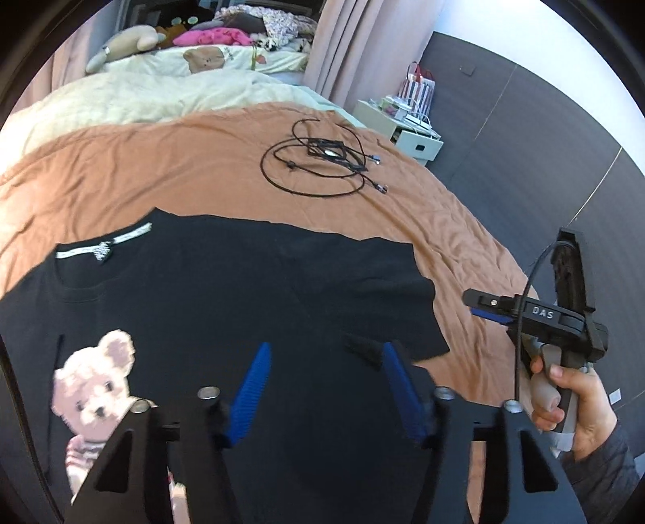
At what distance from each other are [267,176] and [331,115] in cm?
37.5

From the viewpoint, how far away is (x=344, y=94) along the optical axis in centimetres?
112.9

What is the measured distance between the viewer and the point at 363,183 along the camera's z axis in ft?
1.525

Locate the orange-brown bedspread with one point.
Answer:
[423,202]

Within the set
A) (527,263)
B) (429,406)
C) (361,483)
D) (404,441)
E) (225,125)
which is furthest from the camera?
(527,263)

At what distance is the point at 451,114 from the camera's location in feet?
3.693

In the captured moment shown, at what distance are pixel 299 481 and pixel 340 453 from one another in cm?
4.6

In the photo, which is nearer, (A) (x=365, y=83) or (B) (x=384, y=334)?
(B) (x=384, y=334)

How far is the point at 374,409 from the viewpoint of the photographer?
0.704 feet

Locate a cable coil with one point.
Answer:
[319, 169]

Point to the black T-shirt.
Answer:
(226, 306)

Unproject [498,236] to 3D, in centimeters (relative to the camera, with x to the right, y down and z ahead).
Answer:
(101.6, -24.5, 114.4)

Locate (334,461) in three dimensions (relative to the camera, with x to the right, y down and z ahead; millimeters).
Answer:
(11, 161, 175)

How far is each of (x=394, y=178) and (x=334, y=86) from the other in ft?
3.418

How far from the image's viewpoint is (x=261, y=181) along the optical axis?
38.8 centimetres

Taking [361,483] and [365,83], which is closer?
[361,483]

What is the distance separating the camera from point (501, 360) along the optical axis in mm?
301

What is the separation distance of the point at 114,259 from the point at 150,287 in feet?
0.261

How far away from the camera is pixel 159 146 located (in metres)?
0.372

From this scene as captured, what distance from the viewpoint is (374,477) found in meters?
0.170
